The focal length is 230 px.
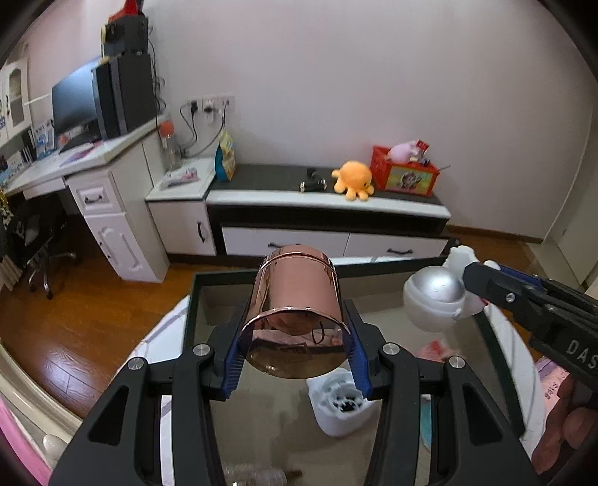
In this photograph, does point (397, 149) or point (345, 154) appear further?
point (345, 154)

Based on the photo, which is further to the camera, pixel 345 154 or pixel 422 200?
pixel 345 154

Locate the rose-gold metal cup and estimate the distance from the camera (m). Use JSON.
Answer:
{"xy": [295, 295], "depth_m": 0.084}

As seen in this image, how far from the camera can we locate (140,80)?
2.129ft

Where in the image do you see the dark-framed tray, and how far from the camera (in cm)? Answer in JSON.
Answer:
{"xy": [194, 299], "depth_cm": 17.8}

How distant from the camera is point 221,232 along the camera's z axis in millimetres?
1038

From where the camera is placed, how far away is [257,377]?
0.178m

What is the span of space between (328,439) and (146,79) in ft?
4.246

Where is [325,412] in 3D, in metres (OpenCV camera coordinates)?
(0.020, 0.107, 0.118)

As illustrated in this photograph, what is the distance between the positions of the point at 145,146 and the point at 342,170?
0.899 metres

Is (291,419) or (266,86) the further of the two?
(266,86)

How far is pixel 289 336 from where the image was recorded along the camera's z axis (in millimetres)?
83

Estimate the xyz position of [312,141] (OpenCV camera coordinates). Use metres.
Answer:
(0.100, -0.539, 1.105)

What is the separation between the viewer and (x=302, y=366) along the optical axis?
93mm

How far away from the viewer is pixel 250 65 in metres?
0.817

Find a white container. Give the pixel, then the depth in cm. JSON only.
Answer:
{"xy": [342, 405], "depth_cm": 12.4}

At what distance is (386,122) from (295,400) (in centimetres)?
125.7

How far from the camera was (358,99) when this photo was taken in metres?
0.940

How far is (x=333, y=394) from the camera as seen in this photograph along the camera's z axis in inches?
5.11

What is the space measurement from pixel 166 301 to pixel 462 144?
191.7 centimetres
